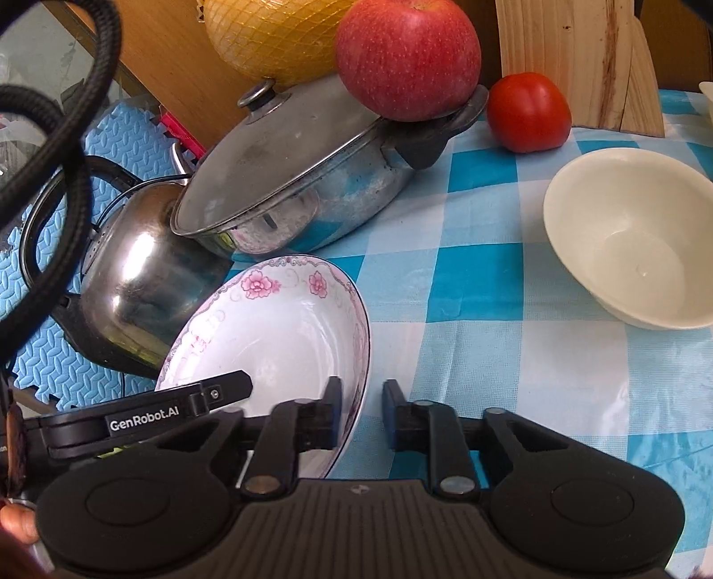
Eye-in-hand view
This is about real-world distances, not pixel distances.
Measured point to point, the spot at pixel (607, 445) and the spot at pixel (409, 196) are 21.8 centimeters apart.
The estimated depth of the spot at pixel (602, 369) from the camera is 12.2 centimeters.
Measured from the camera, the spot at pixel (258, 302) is 21.9 centimeters away.
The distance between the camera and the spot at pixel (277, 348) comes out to 20.0 centimeters.
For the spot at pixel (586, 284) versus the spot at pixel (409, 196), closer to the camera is the spot at pixel (586, 284).
